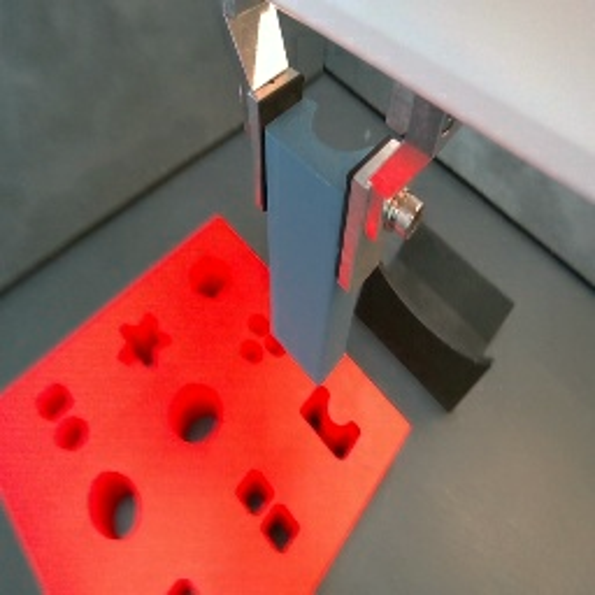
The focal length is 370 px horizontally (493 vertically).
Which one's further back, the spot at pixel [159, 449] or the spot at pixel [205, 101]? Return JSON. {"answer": "spot at pixel [205, 101]"}
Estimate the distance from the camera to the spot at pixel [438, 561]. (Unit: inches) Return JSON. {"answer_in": 11.2}
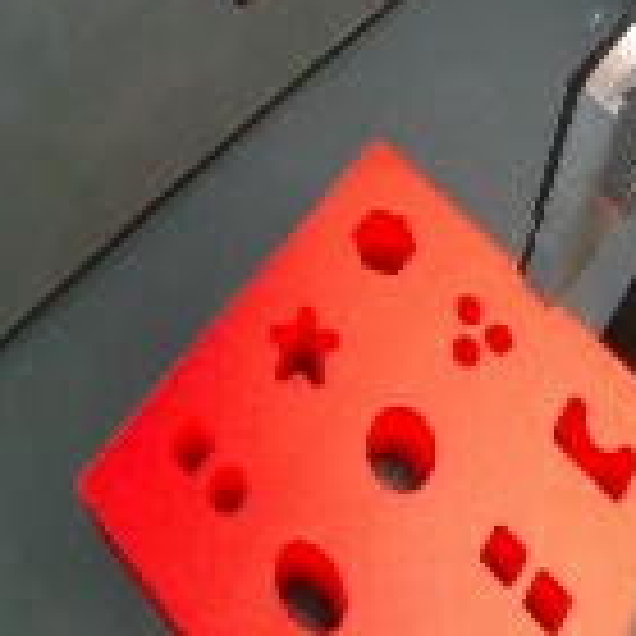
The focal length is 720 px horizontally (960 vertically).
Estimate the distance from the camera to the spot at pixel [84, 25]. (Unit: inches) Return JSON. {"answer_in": 16.7}
